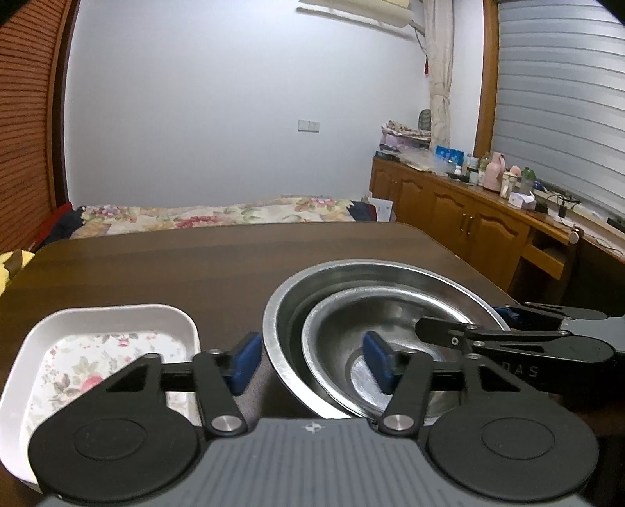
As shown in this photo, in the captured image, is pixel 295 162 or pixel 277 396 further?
pixel 295 162

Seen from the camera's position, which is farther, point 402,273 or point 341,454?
point 402,273

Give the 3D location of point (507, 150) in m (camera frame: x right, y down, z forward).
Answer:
(1.266, -0.804, 1.511)

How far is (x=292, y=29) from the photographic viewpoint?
1582 mm

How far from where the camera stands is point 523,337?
0.14 meters

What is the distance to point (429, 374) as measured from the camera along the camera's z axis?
8.2cm

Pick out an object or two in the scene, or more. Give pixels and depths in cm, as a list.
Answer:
- smaller steel bowl (344,312): 20.5 cm
- dark wooden table (195,265): 33.2 cm
- large steel bowl (375,273): 22.7 cm
- floral cover (219,213): 132.2 cm

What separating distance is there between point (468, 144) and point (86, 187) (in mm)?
2846

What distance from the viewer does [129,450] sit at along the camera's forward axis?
4.4 cm

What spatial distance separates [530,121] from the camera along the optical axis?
50.08 inches

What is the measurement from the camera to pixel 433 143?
76.12 inches

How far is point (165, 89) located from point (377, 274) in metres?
2.12

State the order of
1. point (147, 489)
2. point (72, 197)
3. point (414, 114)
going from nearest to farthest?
point (147, 489) < point (72, 197) < point (414, 114)

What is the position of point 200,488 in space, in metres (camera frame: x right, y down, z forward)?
(-0.022, 0.041, 0.040)

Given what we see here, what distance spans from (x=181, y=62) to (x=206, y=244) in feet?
6.38

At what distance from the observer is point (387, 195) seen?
2159 millimetres

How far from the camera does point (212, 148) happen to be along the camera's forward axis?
1874 mm

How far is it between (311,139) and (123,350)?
7.123 feet
